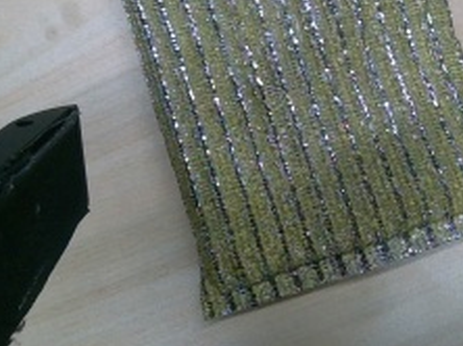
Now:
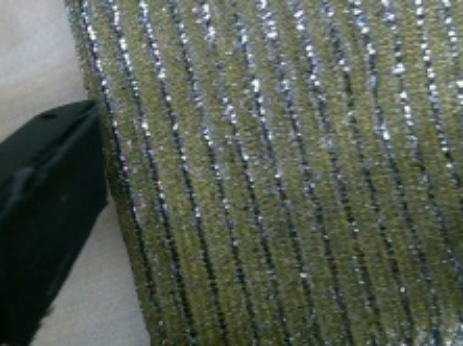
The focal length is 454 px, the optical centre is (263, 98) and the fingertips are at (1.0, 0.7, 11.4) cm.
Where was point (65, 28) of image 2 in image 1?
[117, 9]
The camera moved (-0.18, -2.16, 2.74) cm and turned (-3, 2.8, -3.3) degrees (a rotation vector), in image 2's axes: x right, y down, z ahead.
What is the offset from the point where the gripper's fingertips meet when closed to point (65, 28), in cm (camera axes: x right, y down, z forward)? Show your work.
Match in image 1: (117, 9)
Lens distortion: small
With the camera's turn undone = (117, 9) rotated by (3, -2.8, 3.3) degrees = (96, -27)
Shift in y = -27 - 28 = -55 px
Pixels from centre = -27 - 98 = -125 px
Depth = (focal length × move down - pixels from centre × move ahead) / shift = (454 × (-2.16) - (-125) × 2.74) / (-55) = (-980.64 - (-342.5)) / (-55) = -638.14 / (-55) = 11.6 cm
Right of the camera = (x - centre x) × depth / focal length = (65 - 263) × 11.6 / 454 = -5.1 cm
Down from the camera = (y - centre y) × depth / focal length = (28 - 98) × 11.6 / 454 = -1.8 cm
Offset = (right, down, depth) - fingertips = (-5.1, -1.8, 11.6) - (1.0, 0.7, 11.4) = (-6.1, -2.5, 0.2) cm
Between the fingers? no
